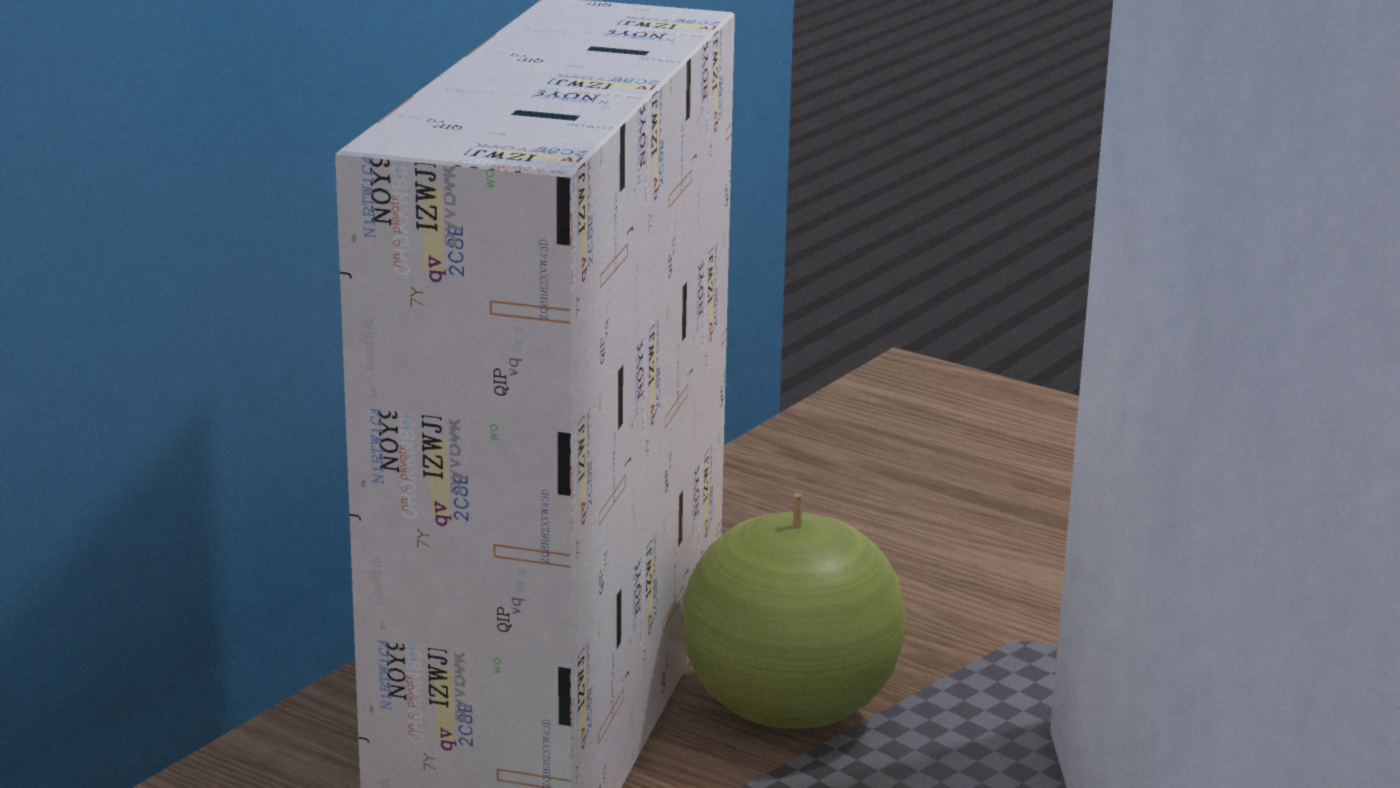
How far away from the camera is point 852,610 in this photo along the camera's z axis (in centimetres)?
70.3

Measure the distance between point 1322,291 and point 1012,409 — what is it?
517 millimetres

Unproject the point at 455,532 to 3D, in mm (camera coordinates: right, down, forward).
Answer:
(-62, 35, 624)

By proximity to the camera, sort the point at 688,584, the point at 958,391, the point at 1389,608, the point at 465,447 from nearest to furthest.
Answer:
the point at 1389,608
the point at 465,447
the point at 688,584
the point at 958,391

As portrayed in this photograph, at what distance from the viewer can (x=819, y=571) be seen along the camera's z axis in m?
0.704

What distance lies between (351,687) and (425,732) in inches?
4.34

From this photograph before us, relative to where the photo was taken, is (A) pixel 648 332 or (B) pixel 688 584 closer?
(A) pixel 648 332

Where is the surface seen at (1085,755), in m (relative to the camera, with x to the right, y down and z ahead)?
(0.106, 0.099, 0.677)

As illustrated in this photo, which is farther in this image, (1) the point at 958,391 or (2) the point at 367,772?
(1) the point at 958,391

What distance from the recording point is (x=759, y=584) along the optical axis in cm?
70.3

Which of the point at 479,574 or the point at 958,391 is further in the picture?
the point at 958,391

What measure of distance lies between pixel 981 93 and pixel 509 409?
327.1cm

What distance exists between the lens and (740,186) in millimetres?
1012

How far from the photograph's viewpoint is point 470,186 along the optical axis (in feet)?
1.926

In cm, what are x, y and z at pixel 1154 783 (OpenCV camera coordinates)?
(10.8, 9.3, 58.8)

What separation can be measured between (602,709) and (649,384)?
0.294ft

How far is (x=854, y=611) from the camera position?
70.3cm

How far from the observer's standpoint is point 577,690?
2.100 feet

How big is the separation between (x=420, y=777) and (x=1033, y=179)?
2.837m

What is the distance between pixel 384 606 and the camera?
0.638 meters

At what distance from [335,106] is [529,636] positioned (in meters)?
0.239

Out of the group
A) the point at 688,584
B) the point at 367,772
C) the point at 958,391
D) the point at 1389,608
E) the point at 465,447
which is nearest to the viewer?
the point at 1389,608

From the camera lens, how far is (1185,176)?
56.1cm
